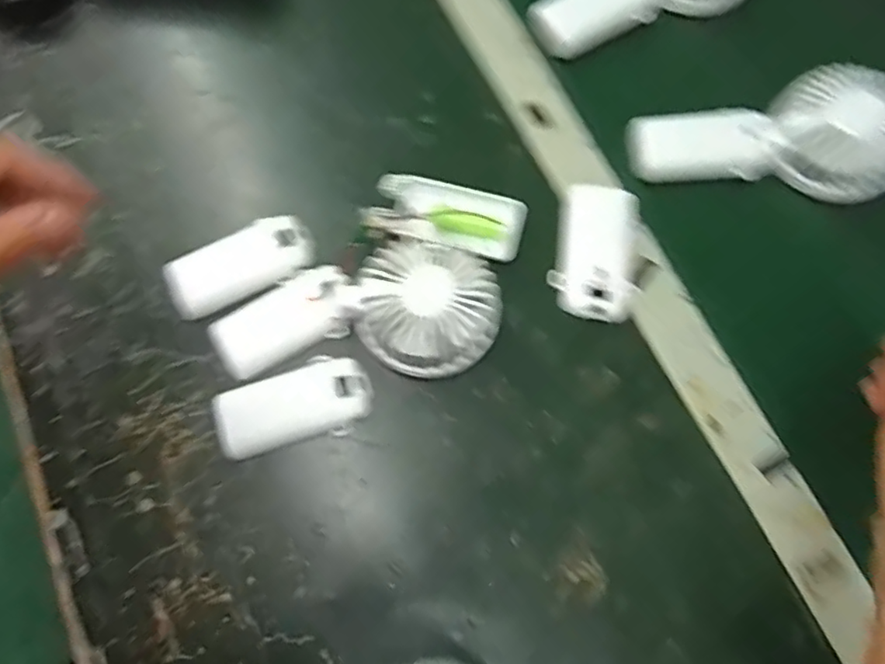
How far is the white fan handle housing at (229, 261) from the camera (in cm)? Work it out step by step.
Edge pixels: (171, 299), (309, 232)
Physical size ≈ 10.4 cm
Apparent size = sqrt((309 - 171)^2 + (299 - 232)^2) = 153 px
Focal length ≈ 620 px
Distance = focal length * physical size / apparent size = 620 * 10.4 / 153 = 42.1 cm
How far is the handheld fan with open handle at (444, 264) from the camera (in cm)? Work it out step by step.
Edge pixels: (449, 183), (403, 375)
Physical size ≈ 12.7 cm
Apparent size = sqrt((449 - 403)^2 + (375 - 183)^2) = 197 px
Distance = focal length * physical size / apparent size = 620 * 12.7 / 197 = 40.0 cm
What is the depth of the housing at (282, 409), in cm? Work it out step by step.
Edge pixels: (217, 432), (370, 381)
Physical size ≈ 10.1 cm
Apparent size = sqrt((370 - 217)^2 + (432 - 381)^2) = 161 px
Distance = focal length * physical size / apparent size = 620 * 10.1 / 161 = 38.9 cm
